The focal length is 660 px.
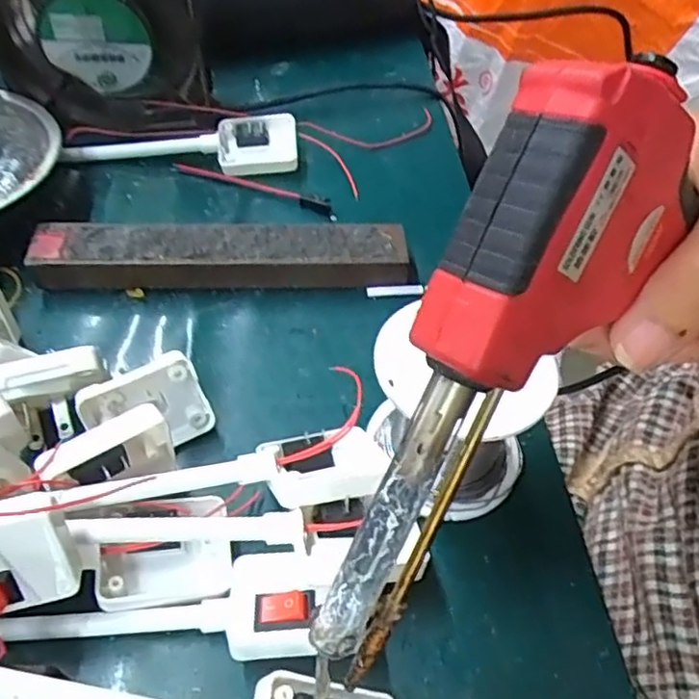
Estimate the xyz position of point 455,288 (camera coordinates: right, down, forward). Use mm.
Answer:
(26, -15, 164)

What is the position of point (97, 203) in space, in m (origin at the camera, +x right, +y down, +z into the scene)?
(-0.147, -0.085, 0.384)

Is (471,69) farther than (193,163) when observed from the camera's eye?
Yes

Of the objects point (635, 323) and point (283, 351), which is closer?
point (635, 323)

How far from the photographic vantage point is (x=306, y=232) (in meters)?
0.347

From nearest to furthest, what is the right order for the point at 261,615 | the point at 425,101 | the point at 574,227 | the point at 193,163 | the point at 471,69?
1. the point at 574,227
2. the point at 261,615
3. the point at 193,163
4. the point at 425,101
5. the point at 471,69

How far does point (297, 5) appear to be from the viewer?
18.68 inches

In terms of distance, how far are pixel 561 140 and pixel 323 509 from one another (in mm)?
156

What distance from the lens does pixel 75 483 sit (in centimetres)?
23.0

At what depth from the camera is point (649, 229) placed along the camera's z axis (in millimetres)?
181

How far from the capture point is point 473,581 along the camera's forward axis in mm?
256

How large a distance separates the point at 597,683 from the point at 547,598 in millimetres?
32

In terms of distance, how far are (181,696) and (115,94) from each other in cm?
34.1

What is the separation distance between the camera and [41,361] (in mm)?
265

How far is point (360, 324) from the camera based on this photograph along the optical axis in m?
0.335

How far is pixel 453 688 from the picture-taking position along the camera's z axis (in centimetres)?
23.0

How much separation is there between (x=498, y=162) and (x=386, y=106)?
1.063 ft

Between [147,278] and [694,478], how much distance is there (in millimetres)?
272

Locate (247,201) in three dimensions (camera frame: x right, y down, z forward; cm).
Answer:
(-6.0, -8.7, 38.9)

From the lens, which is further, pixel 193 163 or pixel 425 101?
pixel 425 101

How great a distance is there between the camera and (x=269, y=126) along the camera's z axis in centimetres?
41.0

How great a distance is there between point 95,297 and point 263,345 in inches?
3.60

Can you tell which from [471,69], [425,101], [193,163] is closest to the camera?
[193,163]
